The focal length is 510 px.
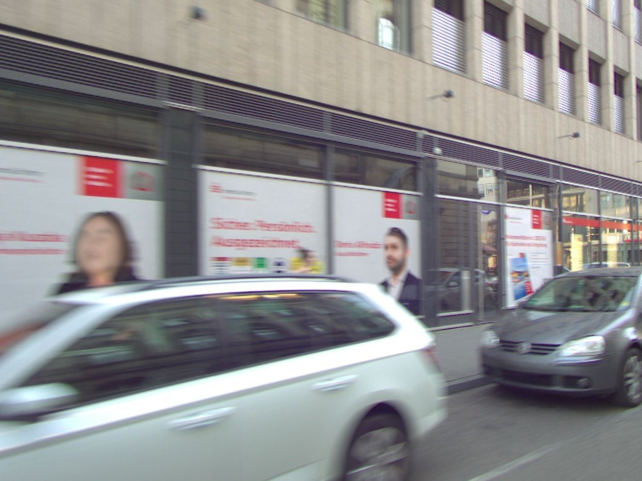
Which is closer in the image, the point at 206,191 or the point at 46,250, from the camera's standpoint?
the point at 46,250

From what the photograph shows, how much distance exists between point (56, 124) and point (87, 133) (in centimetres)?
132

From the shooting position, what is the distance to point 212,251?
25.0ft

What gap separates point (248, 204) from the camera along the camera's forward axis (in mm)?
8024

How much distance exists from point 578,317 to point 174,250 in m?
5.24

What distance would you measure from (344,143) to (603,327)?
17.3 feet

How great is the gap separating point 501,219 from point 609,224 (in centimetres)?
554

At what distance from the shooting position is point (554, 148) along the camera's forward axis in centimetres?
1312

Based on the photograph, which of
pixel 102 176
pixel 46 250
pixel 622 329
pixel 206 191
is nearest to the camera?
pixel 622 329

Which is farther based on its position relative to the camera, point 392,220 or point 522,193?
point 522,193

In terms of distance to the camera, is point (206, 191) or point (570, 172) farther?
point (570, 172)

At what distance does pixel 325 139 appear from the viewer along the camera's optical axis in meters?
8.76

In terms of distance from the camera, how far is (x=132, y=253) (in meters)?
6.98

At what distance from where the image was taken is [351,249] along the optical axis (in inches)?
359

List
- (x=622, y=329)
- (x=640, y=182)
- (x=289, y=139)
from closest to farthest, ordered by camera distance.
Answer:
1. (x=622, y=329)
2. (x=289, y=139)
3. (x=640, y=182)

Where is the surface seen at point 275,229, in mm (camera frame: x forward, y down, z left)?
(8263, -168, 715)

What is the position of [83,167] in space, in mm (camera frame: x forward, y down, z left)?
(6712, -875, 2948)

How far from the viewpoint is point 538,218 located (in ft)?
41.7

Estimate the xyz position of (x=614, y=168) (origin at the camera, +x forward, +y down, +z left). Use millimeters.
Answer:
(15160, -2157, -9082)

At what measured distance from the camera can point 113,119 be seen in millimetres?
8067

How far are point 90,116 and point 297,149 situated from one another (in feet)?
11.6

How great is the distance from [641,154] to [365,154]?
1151 cm

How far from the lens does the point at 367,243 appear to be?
9.39m
